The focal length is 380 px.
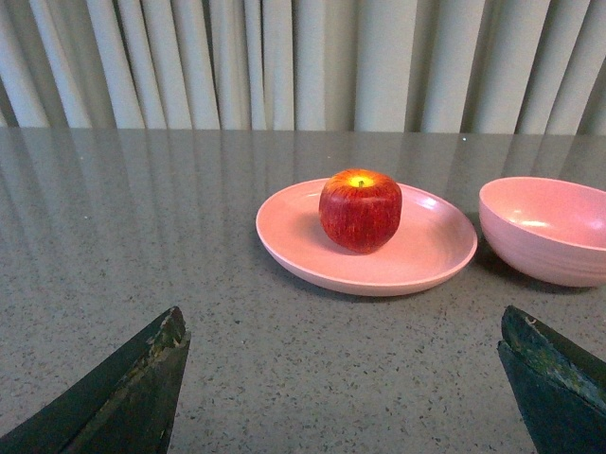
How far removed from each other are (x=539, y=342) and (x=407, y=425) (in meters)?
0.14

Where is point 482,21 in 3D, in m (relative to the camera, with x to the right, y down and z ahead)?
(0.303, -0.356, 0.630)

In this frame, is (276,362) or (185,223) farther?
(185,223)

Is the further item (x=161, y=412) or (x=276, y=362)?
(x=276, y=362)

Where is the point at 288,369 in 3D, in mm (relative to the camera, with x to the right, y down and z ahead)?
(-9, 83, 229)

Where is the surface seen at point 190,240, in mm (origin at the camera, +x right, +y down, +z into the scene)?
(-107, 8, 361)

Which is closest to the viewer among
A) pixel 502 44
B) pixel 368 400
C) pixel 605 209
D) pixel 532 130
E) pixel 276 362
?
pixel 368 400

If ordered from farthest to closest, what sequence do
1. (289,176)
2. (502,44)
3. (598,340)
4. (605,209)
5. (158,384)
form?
1. (502,44)
2. (289,176)
3. (605,209)
4. (598,340)
5. (158,384)

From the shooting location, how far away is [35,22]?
2.068 ft

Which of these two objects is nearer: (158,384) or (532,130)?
(158,384)

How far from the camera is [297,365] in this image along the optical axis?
231mm

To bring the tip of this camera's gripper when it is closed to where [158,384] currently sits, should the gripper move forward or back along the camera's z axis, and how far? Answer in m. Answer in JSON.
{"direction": "back", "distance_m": 0.019}

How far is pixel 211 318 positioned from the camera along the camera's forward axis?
267 millimetres

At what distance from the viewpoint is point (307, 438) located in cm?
19.1

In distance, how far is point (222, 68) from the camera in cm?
65.8

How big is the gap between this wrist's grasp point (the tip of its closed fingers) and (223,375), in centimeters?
14.9

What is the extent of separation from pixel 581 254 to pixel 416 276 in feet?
0.38

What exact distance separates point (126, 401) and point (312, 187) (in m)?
0.36

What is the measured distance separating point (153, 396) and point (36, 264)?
311 mm

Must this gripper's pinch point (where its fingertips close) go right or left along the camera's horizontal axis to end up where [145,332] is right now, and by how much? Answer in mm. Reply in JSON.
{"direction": "left", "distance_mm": 44}

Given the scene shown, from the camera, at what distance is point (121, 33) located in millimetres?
639

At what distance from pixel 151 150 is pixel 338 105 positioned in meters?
0.35

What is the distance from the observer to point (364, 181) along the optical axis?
32.2 cm

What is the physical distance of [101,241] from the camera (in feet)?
1.17

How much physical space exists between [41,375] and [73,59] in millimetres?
641

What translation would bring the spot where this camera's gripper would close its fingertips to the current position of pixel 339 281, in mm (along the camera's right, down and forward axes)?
(17, 13, 165)

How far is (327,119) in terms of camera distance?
72.3 cm
